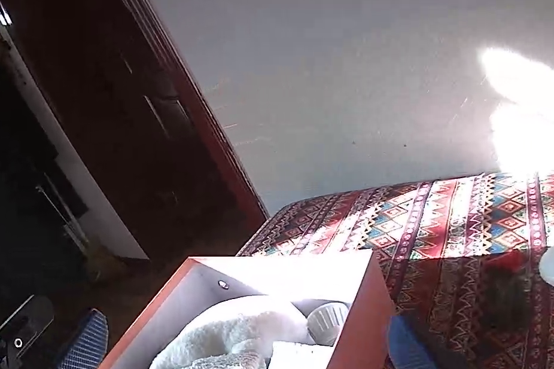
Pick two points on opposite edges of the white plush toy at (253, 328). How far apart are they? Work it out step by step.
Physical size ≈ 15.8 cm
Opposite edges: (174, 339), (307, 321)
Apparent size = √((307 - 174)² + (339 - 321)²) = 134 px
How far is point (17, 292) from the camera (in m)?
1.844
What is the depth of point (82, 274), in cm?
215.0
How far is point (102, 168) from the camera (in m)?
1.578
